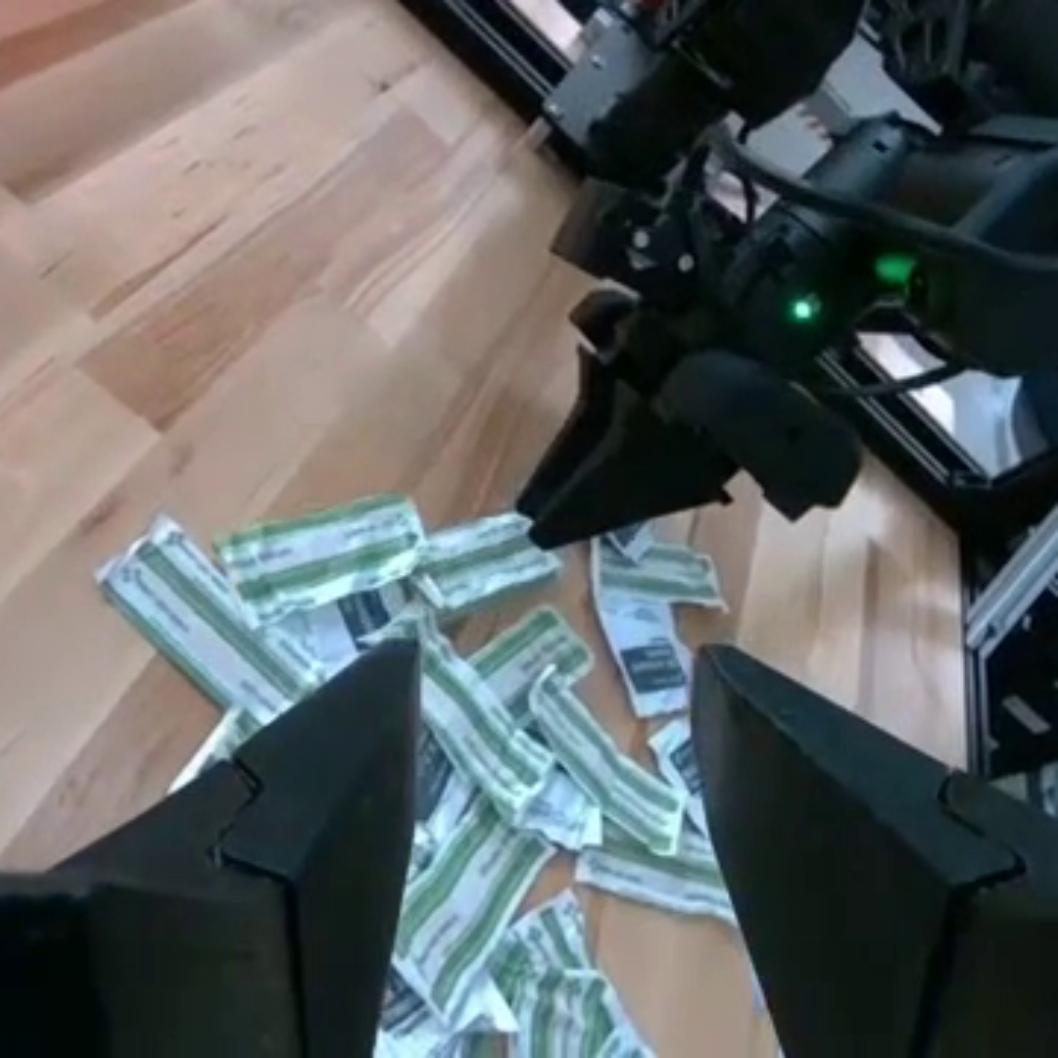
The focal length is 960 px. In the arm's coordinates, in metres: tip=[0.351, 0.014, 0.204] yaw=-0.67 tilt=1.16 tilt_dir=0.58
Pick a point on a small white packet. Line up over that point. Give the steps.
Small white packet: pixel (304, 559)
Where the gripper would land: (44, 1040)
Error right in the image ≈ 0.041 m
Error up in the image ≈ 0.160 m
Image right, in the arm's axes = (cos(yaw), sin(yaw)) = (cos(-0.67), sin(-0.67)) = (0.784, -0.621)
Image up, in the arm's axes = (-sin(yaw), cos(yaw)) = (0.621, 0.784)
Move = error right * image right + error up * image up = 0.041 * (0.784, -0.621) + 0.160 * (0.621, 0.784) = (0.132, 0.100) m
Goal = tip + move = (0.351, 0.014) + (0.132, 0.100) = (0.483, 0.114) m
Distance to move = sqrt(0.132^2 + 0.100^2) = 0.166 m
Lined up before moving (within 0.02 m)? 0.166 >= 0.02, so no
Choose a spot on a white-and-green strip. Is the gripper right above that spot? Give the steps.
White-and-green strip: pixel (539, 645)
Where the gripper would land: (44, 1040)
Error right in the image ≈ 0.148 m
Error up in the image ≈ 0.164 m
Image right, in the arm's axes = (cos(yaw), sin(yaw)) = (cos(-0.67), sin(-0.67)) = (0.784, -0.621)
Image up, in the arm's axes = (-sin(yaw), cos(yaw)) = (0.621, 0.784)
Move = error right * image right + error up * image up = 0.148 * (0.784, -0.621) + 0.164 * (0.621, 0.784) = (0.218, 0.037) m
Goal = tip + move = (0.351, 0.014) + (0.218, 0.037) = (0.569, 0.051) m
Distance to move = sqrt(0.218^2 + 0.037^2) = 0.221 m
Lined up (within 0.02 m)? 0.221 >= 0.02, so no
